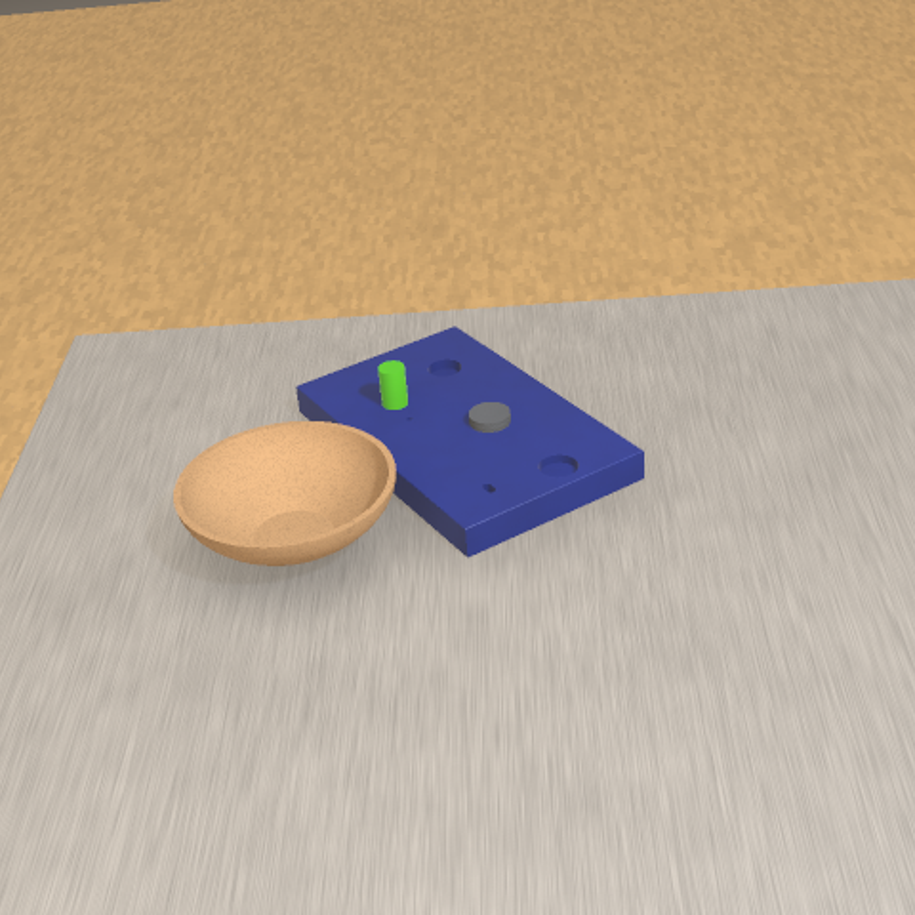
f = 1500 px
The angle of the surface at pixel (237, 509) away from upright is 55 degrees.
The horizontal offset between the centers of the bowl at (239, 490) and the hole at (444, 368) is 0.19m.
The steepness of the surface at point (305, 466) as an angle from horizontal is 42 degrees.
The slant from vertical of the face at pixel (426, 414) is 90 degrees.
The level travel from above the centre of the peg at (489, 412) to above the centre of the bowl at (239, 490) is 0.15m.
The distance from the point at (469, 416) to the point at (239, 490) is 0.16m.
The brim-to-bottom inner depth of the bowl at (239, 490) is 0.04m.
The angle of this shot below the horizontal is 33 degrees.
